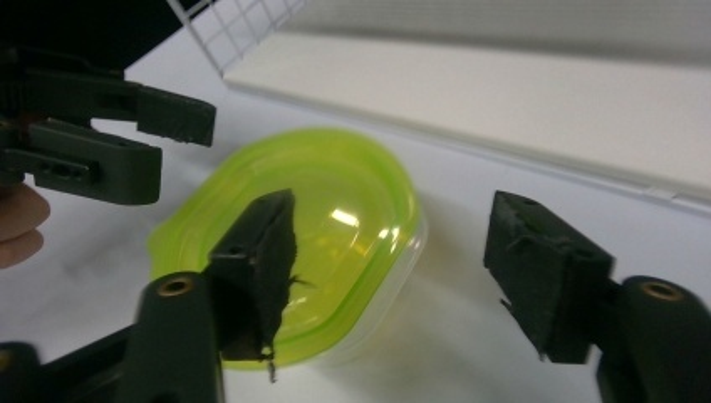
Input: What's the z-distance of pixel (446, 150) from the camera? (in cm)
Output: Close to 22.2 centimetres.
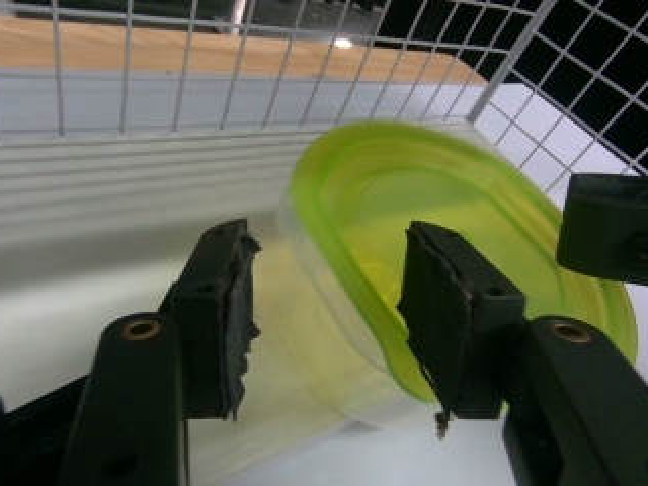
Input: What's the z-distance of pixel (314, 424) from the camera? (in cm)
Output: Close to 14.5 centimetres.
